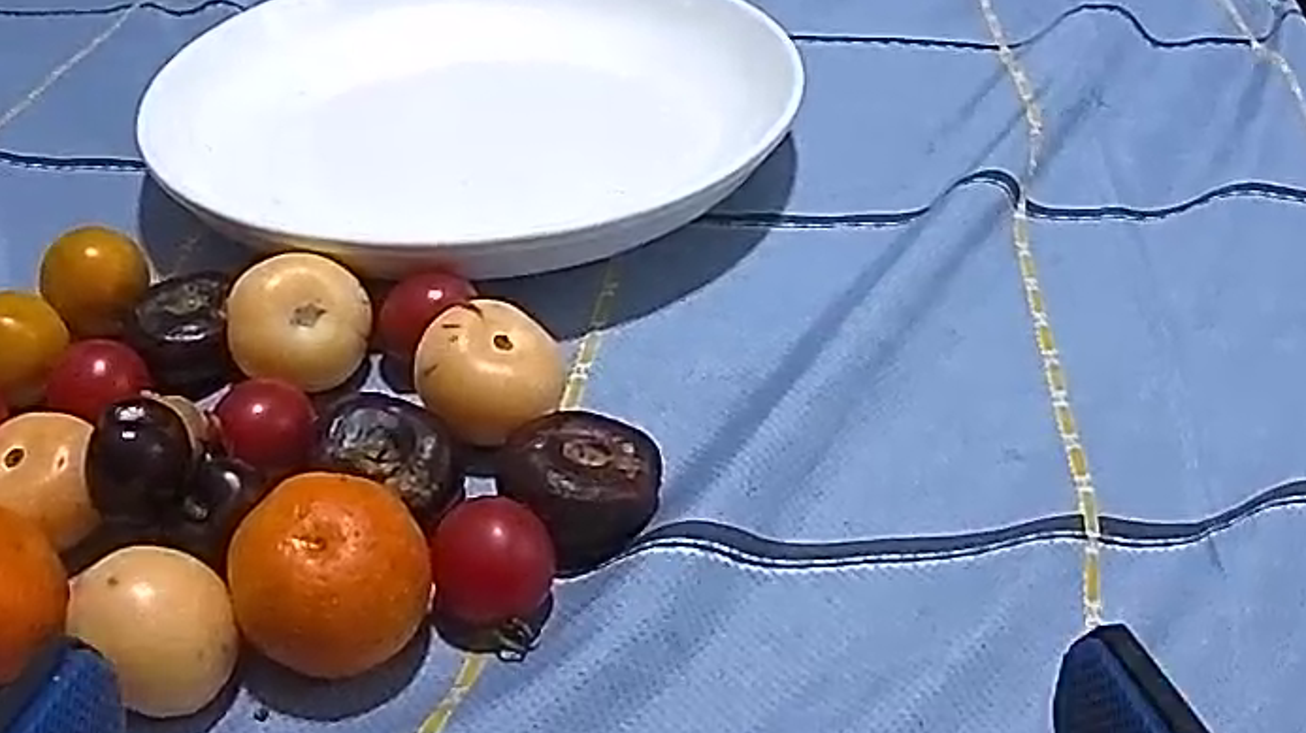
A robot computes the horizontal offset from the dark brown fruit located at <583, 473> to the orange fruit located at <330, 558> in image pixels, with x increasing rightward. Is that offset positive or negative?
negative
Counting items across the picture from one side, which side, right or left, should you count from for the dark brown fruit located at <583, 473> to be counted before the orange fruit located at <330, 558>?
right
